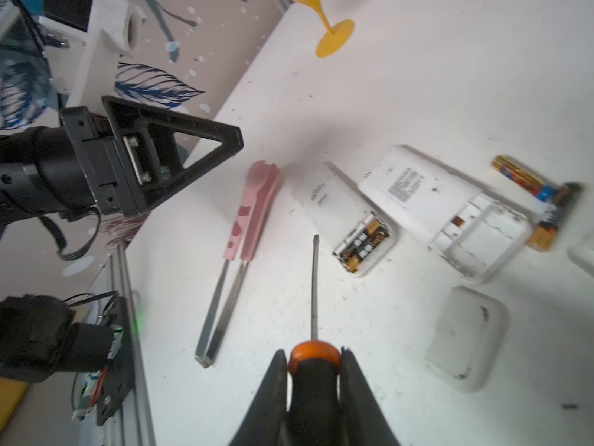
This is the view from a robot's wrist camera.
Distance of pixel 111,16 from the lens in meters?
0.179 meters
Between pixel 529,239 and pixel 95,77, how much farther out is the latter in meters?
0.037 meters
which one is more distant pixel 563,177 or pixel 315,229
pixel 315,229
